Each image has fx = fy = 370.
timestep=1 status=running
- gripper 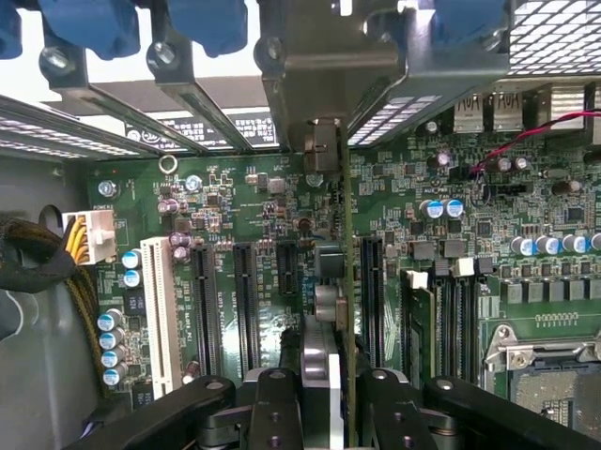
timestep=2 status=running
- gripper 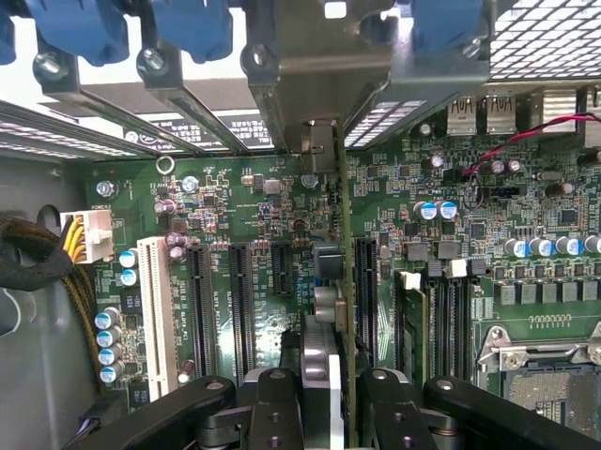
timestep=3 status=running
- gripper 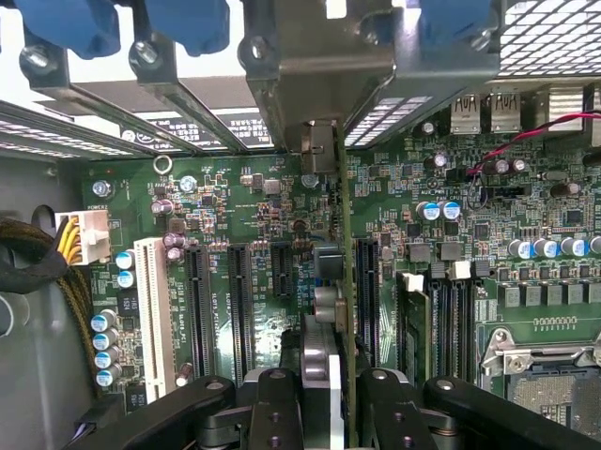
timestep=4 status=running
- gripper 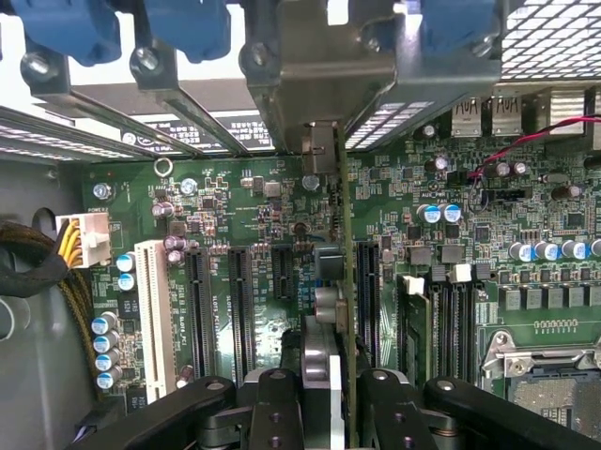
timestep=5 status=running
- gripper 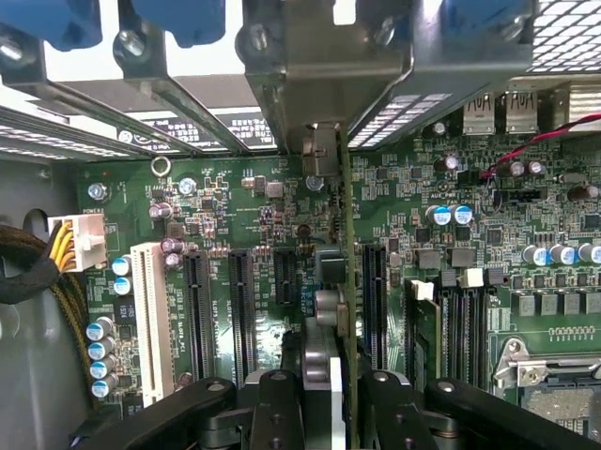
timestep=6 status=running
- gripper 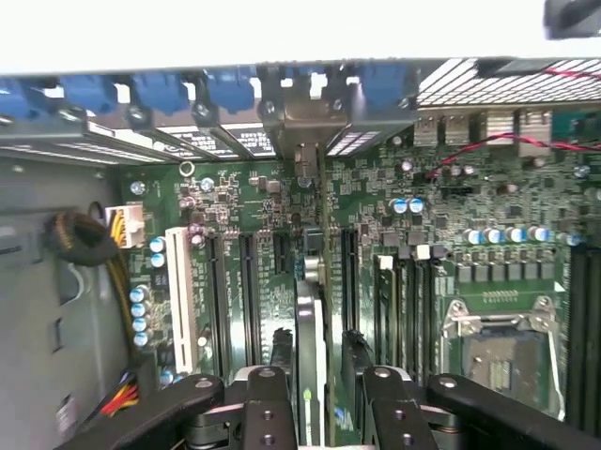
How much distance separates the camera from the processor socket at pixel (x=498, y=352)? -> 0.233 metres
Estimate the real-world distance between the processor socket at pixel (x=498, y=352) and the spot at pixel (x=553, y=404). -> 0.052 metres
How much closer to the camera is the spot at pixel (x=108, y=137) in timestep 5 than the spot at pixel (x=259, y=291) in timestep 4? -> 0.065 metres
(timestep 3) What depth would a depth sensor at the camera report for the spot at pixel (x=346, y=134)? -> 0.131 metres
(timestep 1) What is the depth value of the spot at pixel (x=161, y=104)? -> 0.089 metres
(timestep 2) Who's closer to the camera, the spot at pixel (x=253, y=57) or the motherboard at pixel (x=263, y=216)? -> The spot at pixel (x=253, y=57)
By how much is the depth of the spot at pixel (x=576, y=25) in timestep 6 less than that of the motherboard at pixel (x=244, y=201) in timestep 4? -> 0.106 metres
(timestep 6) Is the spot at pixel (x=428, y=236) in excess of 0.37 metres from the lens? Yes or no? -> No
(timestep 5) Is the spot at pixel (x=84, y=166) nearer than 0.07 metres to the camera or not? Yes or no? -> No
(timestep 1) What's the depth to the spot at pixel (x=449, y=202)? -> 0.173 metres
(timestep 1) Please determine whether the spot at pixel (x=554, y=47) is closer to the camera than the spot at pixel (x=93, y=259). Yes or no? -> Yes
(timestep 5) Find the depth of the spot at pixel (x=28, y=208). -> 0.149 metres
